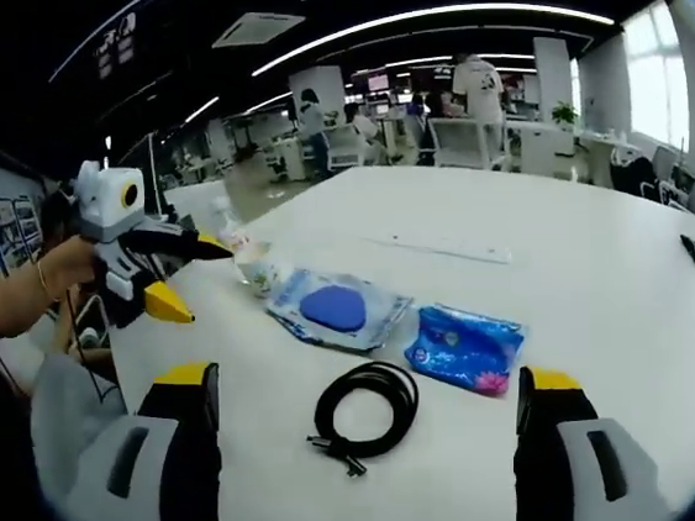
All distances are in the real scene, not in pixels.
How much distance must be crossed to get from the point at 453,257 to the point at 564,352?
0.261 metres

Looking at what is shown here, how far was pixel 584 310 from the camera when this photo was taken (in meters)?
0.257

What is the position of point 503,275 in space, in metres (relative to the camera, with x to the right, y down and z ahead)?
(0.252, 0.027, 0.369)

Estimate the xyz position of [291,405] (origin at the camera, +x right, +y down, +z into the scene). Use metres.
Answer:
(-0.067, 0.168, 0.264)

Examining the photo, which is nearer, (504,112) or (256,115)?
(504,112)

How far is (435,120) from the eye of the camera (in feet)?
5.367

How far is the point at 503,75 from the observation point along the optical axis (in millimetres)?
3714

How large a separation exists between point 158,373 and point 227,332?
0.156 m

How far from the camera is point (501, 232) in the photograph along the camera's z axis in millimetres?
475

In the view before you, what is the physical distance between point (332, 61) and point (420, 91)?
3.704 meters

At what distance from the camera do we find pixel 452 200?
0.650 m

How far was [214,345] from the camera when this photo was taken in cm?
36.9

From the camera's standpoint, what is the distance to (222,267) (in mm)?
591

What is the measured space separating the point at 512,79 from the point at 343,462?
630.2cm

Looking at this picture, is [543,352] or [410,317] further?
[410,317]

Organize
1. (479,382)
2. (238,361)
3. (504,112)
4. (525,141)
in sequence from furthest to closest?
(525,141)
(504,112)
(238,361)
(479,382)

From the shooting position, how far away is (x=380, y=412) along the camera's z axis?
0.784 feet

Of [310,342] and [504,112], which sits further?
[504,112]

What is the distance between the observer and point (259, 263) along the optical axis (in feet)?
1.344

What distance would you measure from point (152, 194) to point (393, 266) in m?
0.659

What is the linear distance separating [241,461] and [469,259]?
45.9 centimetres

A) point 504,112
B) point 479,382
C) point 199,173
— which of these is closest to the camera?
point 479,382

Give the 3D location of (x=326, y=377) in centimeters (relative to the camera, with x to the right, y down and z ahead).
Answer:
(-2.7, 14.1, 29.3)
